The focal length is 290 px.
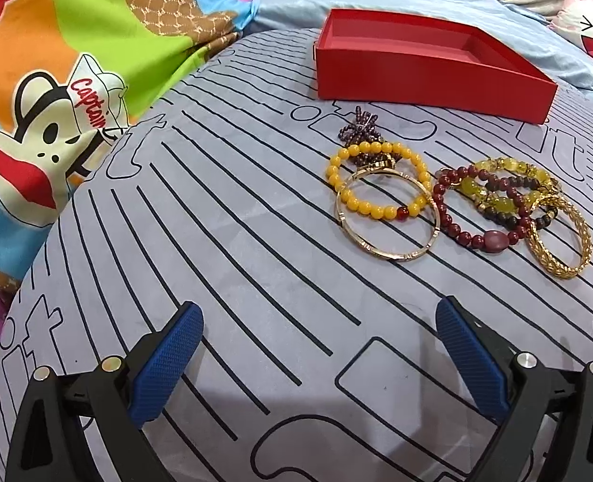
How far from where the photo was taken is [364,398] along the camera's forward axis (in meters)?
0.105

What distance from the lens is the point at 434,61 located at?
18.9cm

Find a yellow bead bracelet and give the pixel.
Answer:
(376, 212)

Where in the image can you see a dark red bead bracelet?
(454,228)

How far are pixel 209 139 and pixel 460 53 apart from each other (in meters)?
0.395

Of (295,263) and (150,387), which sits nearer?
(150,387)

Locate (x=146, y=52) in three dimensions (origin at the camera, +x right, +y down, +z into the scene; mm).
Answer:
(-207, -243, 292)

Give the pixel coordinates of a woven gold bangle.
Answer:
(578,250)

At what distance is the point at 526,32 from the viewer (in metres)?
0.430

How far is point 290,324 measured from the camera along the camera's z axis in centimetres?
12.8

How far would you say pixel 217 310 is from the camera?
0.134 metres

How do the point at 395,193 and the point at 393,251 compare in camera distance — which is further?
the point at 395,193

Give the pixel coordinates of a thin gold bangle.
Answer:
[388, 257]

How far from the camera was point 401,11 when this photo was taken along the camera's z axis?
0.407 m

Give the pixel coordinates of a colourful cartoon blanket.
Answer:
(32, 74)

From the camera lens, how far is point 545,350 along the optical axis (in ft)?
0.323

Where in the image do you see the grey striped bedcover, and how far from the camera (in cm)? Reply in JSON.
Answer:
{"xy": [231, 269], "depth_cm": 14.7}

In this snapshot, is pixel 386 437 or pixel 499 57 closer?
pixel 386 437

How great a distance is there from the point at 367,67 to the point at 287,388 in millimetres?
235

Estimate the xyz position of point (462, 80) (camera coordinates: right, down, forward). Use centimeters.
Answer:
(14.4, -13.8, 19.6)

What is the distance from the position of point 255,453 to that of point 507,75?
0.318m

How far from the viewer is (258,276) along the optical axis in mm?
144

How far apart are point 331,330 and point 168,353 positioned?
0.227 ft
